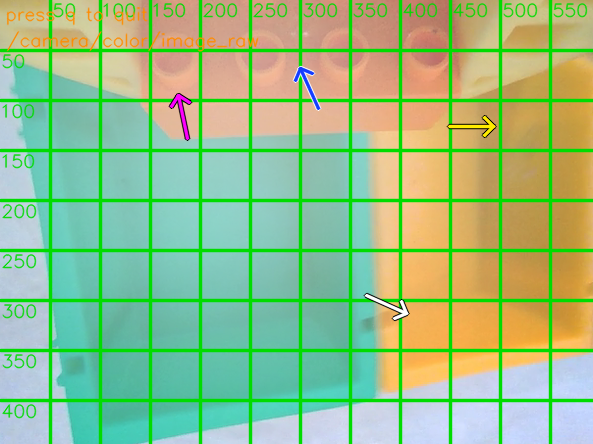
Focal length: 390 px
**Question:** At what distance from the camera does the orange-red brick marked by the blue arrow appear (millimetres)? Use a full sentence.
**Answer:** The orange-red brick marked by the blue arrow sits 72 mm from the camera.

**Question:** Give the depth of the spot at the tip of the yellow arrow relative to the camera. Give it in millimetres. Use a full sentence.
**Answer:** The range from the camera to the spot at the tip of the yellow arrow is 235 mm.

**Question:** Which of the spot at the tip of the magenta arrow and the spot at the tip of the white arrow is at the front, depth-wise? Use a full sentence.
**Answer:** Of the two, the spot at the tip of the magenta arrow and the spot at the tip of the white arrow, the one nearest the camera is the spot at the tip of the magenta arrow.

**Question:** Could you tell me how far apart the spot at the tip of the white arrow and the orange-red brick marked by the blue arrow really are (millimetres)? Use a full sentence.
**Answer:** The spot at the tip of the white arrow and the orange-red brick marked by the blue arrow sit about 192 mm from each other.

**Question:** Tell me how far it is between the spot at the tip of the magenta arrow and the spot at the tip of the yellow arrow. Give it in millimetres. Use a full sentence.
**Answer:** The 3D distance between the spot at the tip of the magenta arrow and the spot at the tip of the yellow arrow comes to 221 mm.

